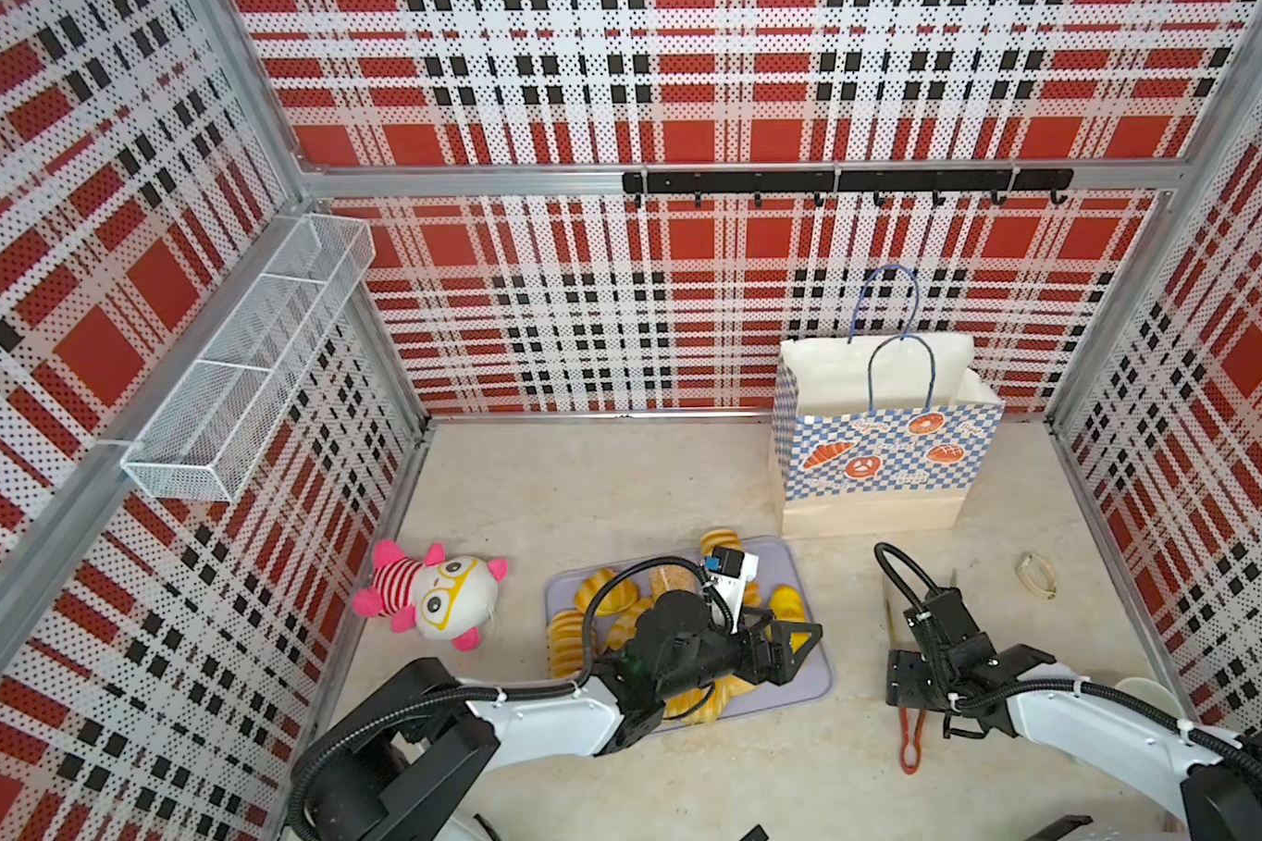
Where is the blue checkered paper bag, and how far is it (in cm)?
(881, 425), 88.8 cm
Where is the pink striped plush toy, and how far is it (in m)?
(439, 594), 0.917 m
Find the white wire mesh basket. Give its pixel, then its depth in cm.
(204, 441), 69.2 cm
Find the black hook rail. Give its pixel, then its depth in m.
(756, 183), 0.891 m
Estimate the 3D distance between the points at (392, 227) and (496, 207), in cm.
16.1
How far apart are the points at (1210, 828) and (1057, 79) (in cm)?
82.8
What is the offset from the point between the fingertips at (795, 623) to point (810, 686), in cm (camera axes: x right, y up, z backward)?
3.2, -10.2, -8.6
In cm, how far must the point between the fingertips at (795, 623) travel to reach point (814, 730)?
16.3
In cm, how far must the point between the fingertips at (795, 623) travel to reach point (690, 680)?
16.6
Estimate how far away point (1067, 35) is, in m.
0.796
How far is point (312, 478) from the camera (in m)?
0.966
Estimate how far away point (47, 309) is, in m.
0.583
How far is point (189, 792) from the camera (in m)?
0.731
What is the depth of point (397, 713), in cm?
47.1
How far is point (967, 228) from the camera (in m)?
1.001
